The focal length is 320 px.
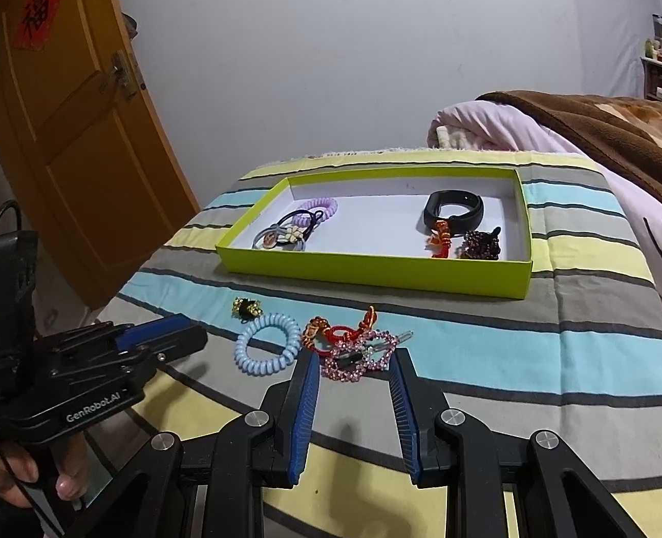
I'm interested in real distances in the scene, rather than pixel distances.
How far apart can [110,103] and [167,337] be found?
1.10m

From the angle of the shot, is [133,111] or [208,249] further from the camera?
[133,111]

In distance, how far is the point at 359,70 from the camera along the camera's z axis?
112.3cm

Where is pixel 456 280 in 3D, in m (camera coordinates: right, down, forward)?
(0.086, 0.007, 0.204)

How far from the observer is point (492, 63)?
3.542 feet

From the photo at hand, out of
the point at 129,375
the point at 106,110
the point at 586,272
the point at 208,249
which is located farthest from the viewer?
the point at 106,110

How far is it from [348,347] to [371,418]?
50 millimetres

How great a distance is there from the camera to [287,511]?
0.13m

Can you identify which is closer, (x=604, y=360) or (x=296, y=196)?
(x=604, y=360)

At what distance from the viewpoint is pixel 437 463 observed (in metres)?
0.06

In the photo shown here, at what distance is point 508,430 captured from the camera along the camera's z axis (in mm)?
132

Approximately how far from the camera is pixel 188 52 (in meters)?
1.00

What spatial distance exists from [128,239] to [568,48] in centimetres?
233.7

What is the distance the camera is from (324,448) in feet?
0.51

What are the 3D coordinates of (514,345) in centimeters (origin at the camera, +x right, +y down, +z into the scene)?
(11.4, 4.7, 16.9)

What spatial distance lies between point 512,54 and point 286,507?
169.7 cm

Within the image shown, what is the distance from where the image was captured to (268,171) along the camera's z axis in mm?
547

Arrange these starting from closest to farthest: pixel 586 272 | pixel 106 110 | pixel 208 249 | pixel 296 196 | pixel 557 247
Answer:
pixel 586 272 < pixel 557 247 < pixel 208 249 < pixel 296 196 < pixel 106 110

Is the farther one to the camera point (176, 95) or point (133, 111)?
point (176, 95)

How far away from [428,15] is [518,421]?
1.45m

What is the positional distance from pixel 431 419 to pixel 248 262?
9.58 inches

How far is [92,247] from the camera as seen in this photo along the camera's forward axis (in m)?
1.19

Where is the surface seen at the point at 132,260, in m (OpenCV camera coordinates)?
(-0.913, -0.045, 1.238)
